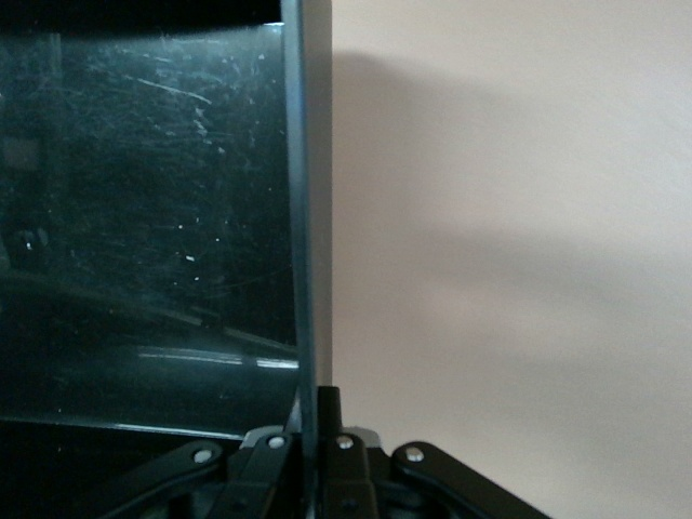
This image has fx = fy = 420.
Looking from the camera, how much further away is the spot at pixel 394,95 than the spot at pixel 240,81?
0.057 meters
